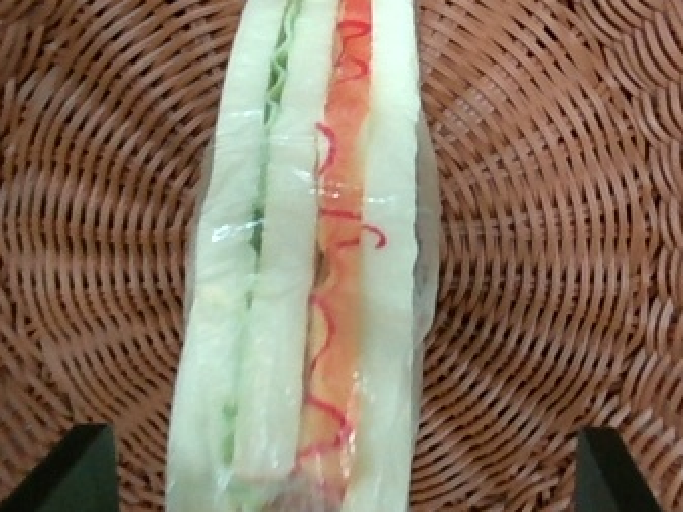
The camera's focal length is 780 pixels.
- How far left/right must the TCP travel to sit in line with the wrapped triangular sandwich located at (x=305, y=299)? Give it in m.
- left: 0.01 m
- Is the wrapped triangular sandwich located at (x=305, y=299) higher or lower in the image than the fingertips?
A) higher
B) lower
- A
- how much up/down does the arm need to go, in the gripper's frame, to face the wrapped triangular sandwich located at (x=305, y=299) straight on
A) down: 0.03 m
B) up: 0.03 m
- B
